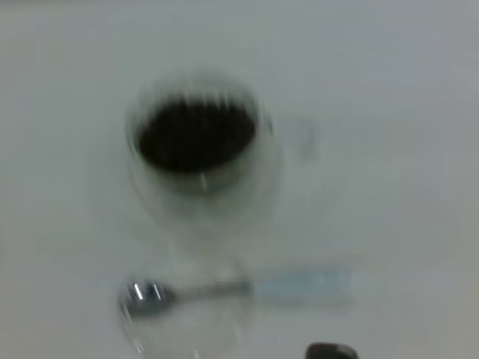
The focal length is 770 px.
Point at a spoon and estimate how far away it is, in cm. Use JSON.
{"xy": [145, 297], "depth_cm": 50.5}
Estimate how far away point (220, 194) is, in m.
0.514
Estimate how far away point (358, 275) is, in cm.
49.7
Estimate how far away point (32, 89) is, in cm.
61.8
